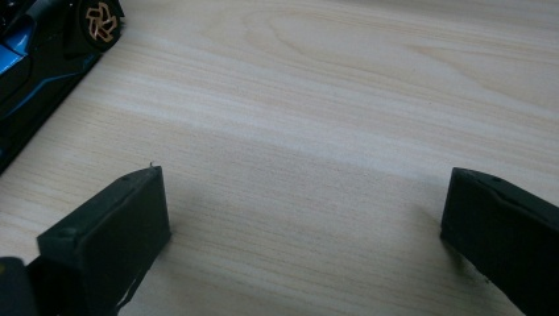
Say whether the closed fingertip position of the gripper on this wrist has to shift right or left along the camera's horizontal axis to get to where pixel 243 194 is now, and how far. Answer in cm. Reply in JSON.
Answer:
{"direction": "left", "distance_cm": 2.2}

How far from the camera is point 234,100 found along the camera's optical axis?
0.121 metres

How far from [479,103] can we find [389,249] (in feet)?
0.252

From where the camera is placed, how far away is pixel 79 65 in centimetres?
12.4

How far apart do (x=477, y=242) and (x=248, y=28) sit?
0.422 feet

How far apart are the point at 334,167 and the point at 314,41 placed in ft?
0.221

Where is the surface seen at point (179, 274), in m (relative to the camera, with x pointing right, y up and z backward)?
(-0.031, -0.037, -0.090)

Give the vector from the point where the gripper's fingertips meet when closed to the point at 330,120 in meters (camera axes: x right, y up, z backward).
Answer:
(0.012, 0.022, -0.004)

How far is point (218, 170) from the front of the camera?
106 millimetres

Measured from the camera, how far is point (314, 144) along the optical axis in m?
0.111

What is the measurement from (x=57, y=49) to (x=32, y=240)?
0.242ft

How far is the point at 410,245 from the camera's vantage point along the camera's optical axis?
94mm

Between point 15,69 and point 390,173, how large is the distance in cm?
14.1

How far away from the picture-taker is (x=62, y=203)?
10.0cm

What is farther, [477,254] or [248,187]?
[248,187]

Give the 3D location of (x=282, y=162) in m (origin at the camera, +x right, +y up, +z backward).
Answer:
(0.001, -0.002, -0.108)

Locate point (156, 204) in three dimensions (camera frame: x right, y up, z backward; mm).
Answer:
(-32, -12, -75)

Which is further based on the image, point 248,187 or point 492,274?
point 248,187

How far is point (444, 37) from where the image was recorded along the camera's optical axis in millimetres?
138

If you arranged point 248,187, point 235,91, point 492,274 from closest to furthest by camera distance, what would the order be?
point 492,274, point 248,187, point 235,91

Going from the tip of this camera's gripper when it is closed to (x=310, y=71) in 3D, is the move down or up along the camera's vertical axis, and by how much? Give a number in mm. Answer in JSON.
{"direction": "up", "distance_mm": 45}

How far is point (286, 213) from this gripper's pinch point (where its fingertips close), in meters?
0.020

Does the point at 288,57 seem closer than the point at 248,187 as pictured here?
No

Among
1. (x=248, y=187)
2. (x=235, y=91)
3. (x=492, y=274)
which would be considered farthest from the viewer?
(x=235, y=91)

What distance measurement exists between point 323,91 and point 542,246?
88 mm

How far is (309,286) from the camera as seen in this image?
8.8cm

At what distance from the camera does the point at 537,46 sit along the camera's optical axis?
135 millimetres
